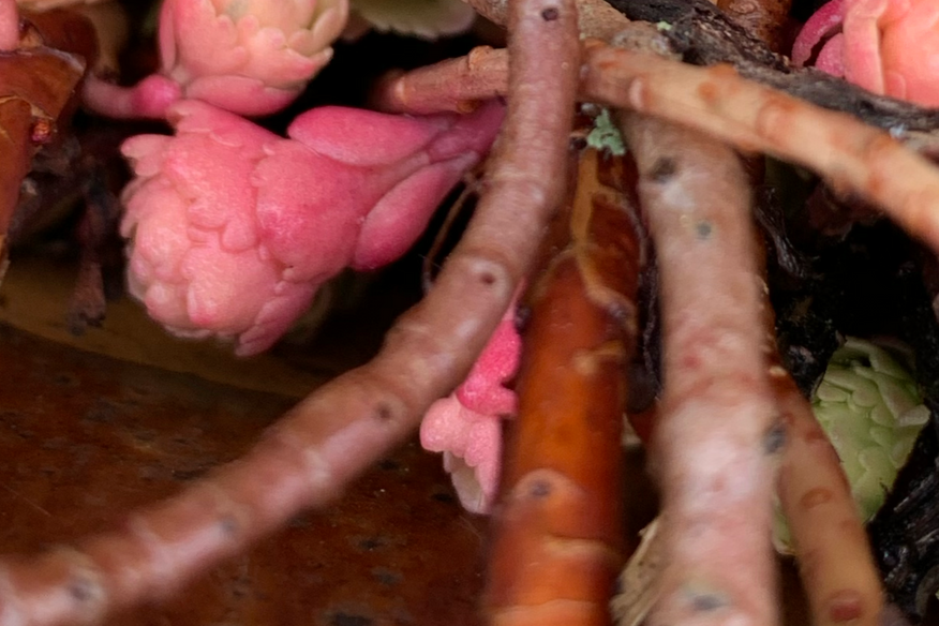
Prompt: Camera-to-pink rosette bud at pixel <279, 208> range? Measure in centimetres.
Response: 9.6

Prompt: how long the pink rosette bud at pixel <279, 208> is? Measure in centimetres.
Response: 1.5

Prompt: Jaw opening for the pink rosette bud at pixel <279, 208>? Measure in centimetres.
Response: 0.7

